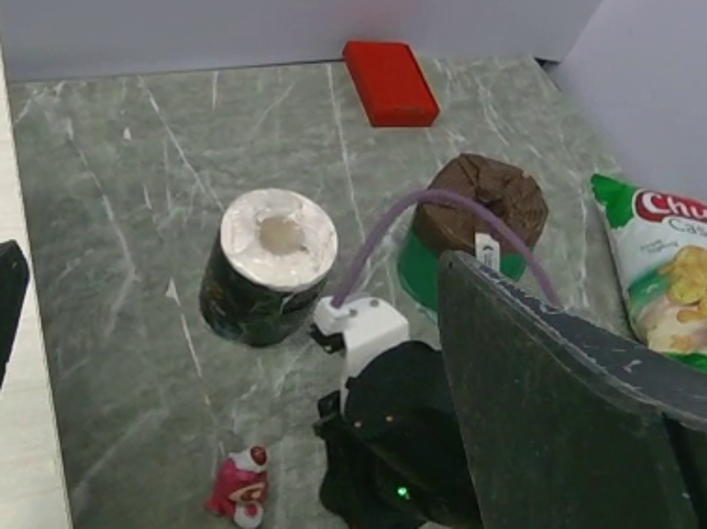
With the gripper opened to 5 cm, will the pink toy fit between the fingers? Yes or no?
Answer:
yes
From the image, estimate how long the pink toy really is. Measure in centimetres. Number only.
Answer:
5.6
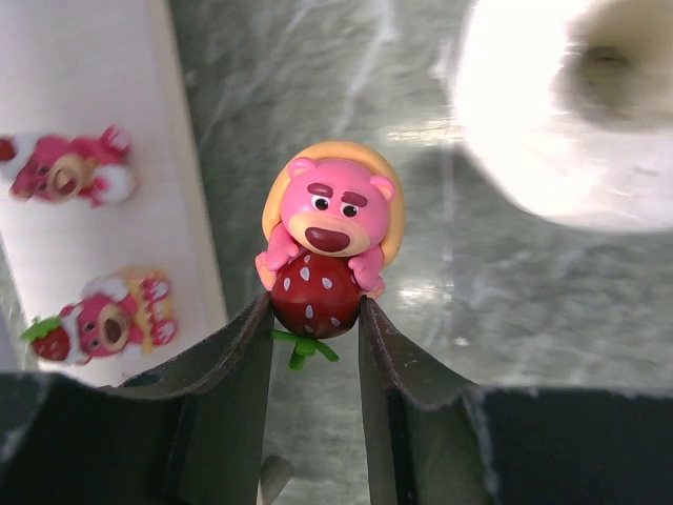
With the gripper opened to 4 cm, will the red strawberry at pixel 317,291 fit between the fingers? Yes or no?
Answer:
yes
